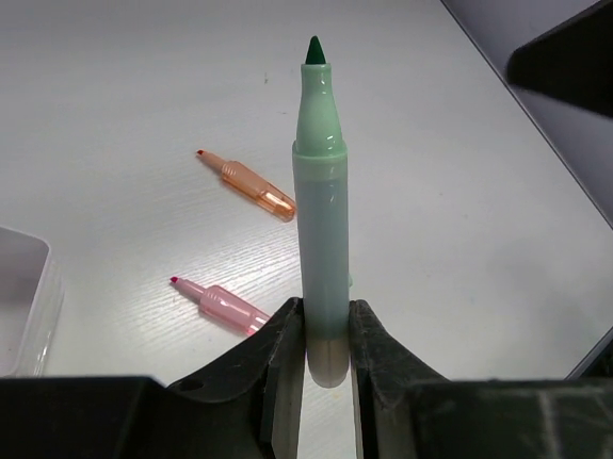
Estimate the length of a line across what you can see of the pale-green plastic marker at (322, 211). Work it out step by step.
Real span ≈ 1.3 cm
Edge pixels: (297, 212), (346, 211)
Apparent span = √((346 − 297)² + (212 − 211)²) = 49 px
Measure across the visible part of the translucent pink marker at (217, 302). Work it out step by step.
Real span ≈ 2.7 cm
Edge pixels: (210, 316), (224, 289)
Apparent span = √((224 − 210)² + (316 − 289)²) = 30 px
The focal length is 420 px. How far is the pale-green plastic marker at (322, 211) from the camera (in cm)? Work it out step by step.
Distance from the camera = focal length × real span / apparent span = 420 × 1.3 / 49 = 11.1 cm
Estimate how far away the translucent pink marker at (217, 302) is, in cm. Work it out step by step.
Distance from the camera = focal length × real span / apparent span = 420 × 2.7 / 30 = 37.8 cm
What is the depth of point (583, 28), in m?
0.159
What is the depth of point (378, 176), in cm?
52.8
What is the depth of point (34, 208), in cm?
34.7
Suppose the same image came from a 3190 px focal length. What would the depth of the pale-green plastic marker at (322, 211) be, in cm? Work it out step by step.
Distance from the camera = focal length × real span / apparent span = 3190 × 1.3 / 49 = 84.6 cm
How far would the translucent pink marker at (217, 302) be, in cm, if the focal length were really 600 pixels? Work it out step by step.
Distance from the camera = focal length × real span / apparent span = 600 × 2.7 / 30 = 54.0 cm
